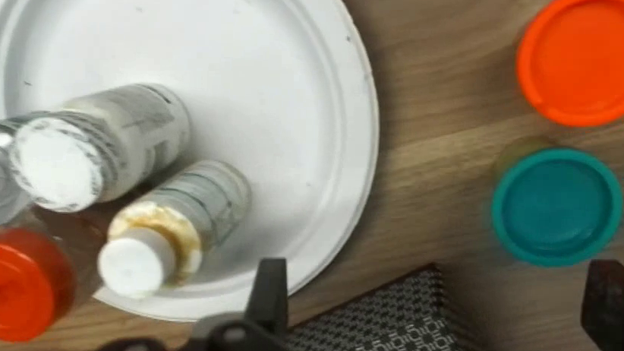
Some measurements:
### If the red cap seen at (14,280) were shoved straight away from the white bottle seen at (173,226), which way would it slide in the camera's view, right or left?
left

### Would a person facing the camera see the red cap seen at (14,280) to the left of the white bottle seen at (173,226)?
no

